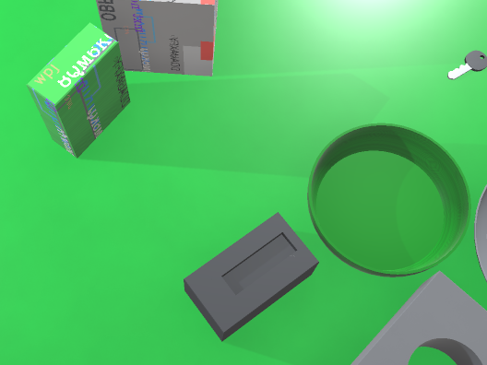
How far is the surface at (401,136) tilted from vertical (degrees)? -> 11
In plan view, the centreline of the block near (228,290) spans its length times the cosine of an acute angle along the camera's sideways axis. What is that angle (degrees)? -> 38
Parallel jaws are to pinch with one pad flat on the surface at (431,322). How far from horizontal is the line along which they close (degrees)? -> 90
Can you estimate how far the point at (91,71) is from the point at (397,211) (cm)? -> 25.8
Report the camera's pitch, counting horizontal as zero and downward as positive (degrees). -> 67
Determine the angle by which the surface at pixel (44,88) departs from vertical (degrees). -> 90
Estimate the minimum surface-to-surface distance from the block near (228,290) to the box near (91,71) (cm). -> 14.1
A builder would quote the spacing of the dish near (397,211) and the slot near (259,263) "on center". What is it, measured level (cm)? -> 11.3
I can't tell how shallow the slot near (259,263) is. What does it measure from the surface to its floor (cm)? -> 0.6
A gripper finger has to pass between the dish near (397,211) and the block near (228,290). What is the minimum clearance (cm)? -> 1.6
